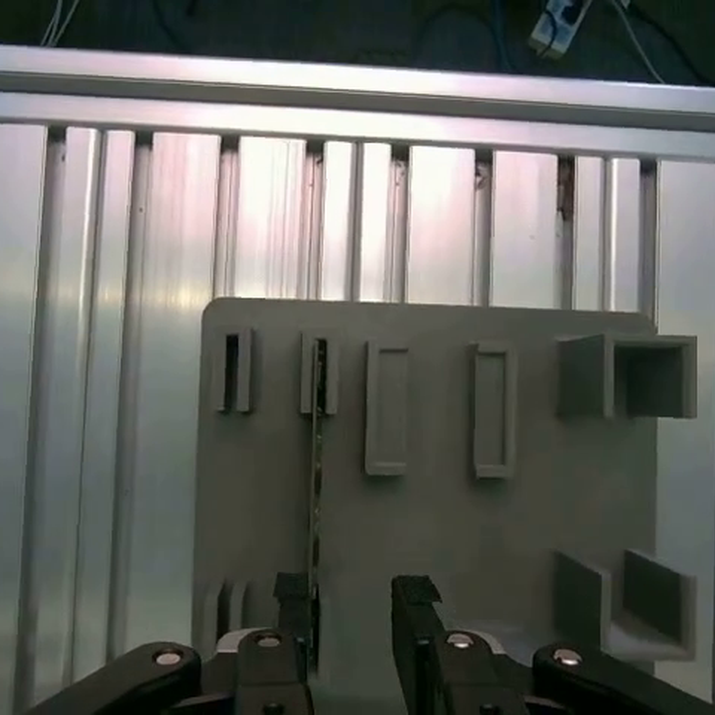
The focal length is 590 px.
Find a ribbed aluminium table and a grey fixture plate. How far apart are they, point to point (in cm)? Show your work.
Ribbed aluminium table: at (14, 374), depth ≈ 26.5 cm
Grey fixture plate: at (508, 566), depth ≈ 25.9 cm
Gap across the image ≈ 23.7 cm
Depth gap = 26.5 - 25.9 = 0.6 cm
Straight-line distance = sqrt(gap across the image^2 + depth gap^2) = sqrt(23.7^2 + 0.6^2) = 23.7 cm
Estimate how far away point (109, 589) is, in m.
0.26
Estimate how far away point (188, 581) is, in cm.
26.2
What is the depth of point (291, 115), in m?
0.27
